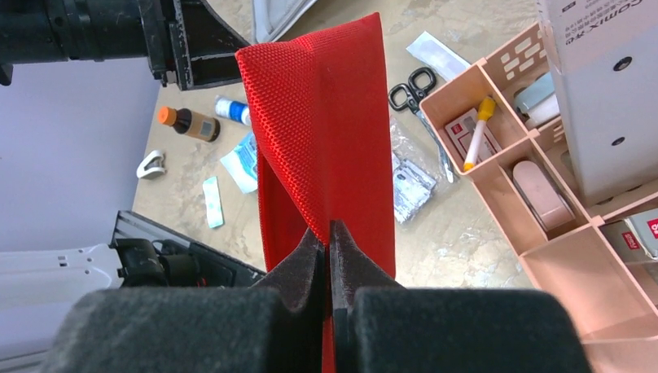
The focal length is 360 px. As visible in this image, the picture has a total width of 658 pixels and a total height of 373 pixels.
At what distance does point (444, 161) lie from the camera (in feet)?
1.327

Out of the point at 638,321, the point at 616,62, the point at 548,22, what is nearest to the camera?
the point at 548,22

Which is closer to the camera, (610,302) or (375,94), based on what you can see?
(375,94)

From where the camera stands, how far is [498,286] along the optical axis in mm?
360

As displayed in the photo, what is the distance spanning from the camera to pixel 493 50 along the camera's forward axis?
39.2 centimetres

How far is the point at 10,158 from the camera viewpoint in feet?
1.999

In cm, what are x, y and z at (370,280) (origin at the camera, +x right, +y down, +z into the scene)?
(1.0, 2.2, 8.3)

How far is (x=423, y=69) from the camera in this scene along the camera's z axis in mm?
431

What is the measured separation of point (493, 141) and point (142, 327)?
385mm

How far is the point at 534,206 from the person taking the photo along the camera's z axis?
0.311m

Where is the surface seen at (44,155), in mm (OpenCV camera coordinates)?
(-522, -57, 645)

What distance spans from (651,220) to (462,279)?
180 mm

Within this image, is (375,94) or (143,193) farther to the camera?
(143,193)

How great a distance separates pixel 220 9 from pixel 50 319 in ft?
2.297

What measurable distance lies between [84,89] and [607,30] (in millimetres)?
799

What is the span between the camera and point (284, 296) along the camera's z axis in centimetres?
7.3

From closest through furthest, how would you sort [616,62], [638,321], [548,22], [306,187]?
[306,187], [548,22], [616,62], [638,321]

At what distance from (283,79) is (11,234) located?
0.773 metres

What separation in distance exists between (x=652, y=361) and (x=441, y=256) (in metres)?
0.191

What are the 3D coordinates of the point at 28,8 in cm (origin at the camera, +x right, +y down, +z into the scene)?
(-19.7, -11.7, 23.2)

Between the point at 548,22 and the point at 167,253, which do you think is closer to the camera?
the point at 548,22

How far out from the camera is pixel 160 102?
75.7cm

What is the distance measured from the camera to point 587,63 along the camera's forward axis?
0.159 metres
